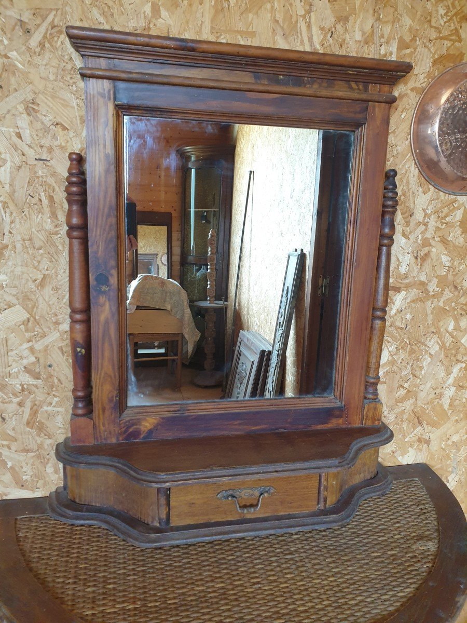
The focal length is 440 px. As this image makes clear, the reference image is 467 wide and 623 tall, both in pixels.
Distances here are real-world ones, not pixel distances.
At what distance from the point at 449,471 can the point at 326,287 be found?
0.74 m

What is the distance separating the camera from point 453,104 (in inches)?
43.3

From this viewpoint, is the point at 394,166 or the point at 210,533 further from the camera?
the point at 394,166

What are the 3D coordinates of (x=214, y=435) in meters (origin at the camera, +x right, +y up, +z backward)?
(-0.05, -0.30, -1.06)

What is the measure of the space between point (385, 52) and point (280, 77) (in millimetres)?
283

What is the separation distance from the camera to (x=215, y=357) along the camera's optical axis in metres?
1.09

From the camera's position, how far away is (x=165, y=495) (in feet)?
2.97

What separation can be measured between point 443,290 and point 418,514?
0.59m

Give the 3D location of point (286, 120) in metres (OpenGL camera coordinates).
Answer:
(0.12, 0.43, -0.99)

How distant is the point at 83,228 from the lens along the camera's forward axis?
938 millimetres

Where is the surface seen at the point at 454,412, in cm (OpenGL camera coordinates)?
(66, -30, -132)

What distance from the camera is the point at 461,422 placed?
1.33 m

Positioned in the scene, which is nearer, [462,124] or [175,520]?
[175,520]

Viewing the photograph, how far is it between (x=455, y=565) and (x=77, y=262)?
101cm

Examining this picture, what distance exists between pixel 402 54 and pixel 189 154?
573 millimetres

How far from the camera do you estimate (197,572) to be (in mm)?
849

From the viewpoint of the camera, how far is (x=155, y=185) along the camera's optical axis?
98cm

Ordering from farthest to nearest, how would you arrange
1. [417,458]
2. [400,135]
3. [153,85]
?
[417,458]
[400,135]
[153,85]

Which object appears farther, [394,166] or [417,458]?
[417,458]

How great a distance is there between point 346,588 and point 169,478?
1.29ft

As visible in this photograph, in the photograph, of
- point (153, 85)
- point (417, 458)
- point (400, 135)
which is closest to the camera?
point (153, 85)

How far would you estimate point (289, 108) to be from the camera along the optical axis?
975mm

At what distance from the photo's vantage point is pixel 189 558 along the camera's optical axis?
34.8 inches
